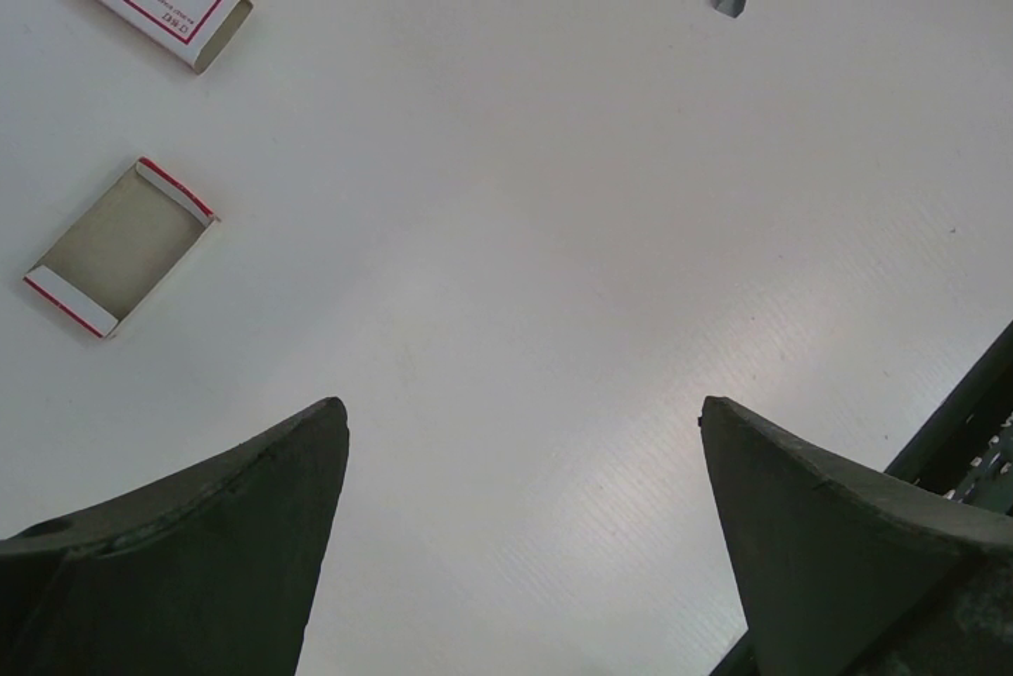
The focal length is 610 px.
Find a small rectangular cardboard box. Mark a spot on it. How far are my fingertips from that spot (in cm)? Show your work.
Where the fingertips would meet: at (524, 414), depth ≈ 14.9 cm
Small rectangular cardboard box: at (118, 249), depth ≈ 25.4 cm
Forward = object depth - fingertip depth = 25.4 - 14.9 = 10.5 cm
Right of the fingertips ≈ -17.3 cm
Down from the fingertips ≈ -5.7 cm
Straight-line distance = √(forward² + right² + down²) = √(10.5² + (-17.3)² + (-5.7)²) = 21.0 cm
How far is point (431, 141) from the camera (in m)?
0.285
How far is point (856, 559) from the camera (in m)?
0.080
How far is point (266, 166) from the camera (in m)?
0.269
